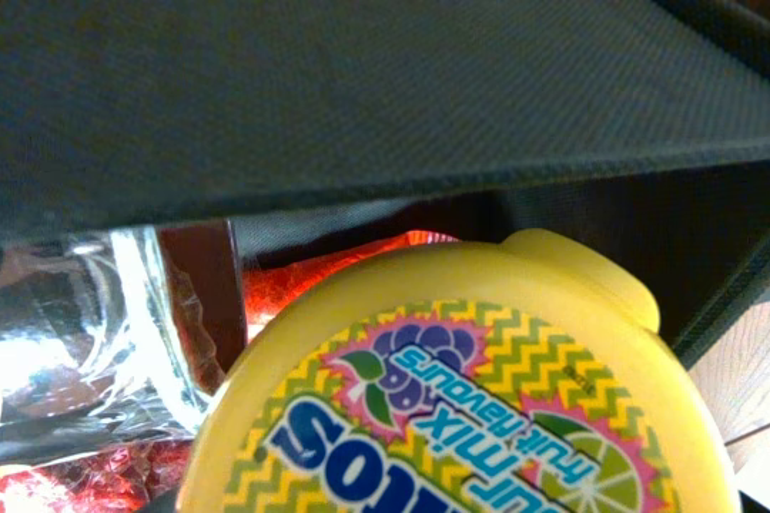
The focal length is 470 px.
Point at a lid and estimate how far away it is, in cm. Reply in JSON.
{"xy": [465, 382], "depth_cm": 6.9}
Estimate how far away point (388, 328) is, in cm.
7.2
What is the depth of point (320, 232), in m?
0.139
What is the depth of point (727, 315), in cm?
7.3
